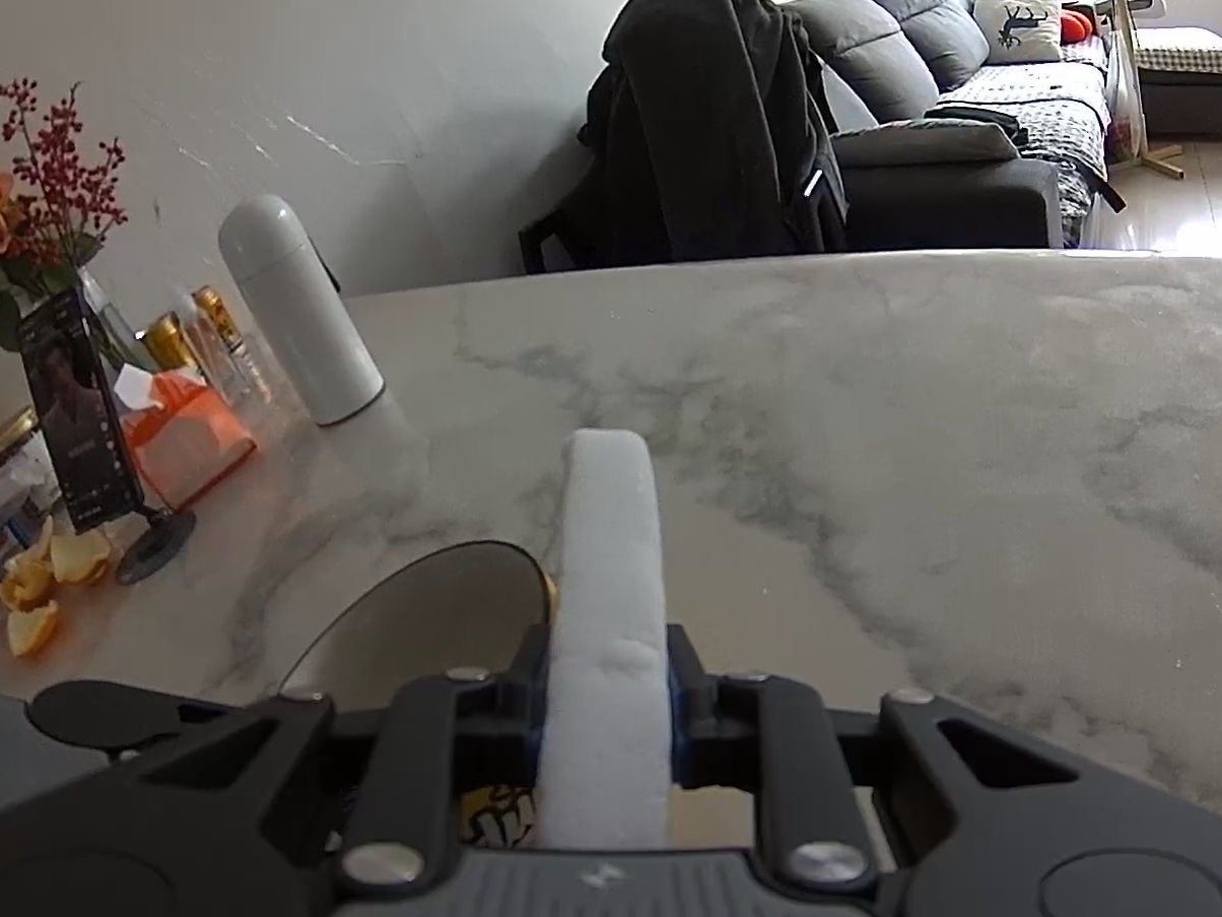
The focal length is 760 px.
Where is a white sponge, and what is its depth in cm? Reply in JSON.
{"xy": [612, 594], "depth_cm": 11.5}
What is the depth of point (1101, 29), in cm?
231.7
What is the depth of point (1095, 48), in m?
2.198
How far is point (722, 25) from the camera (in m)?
0.961
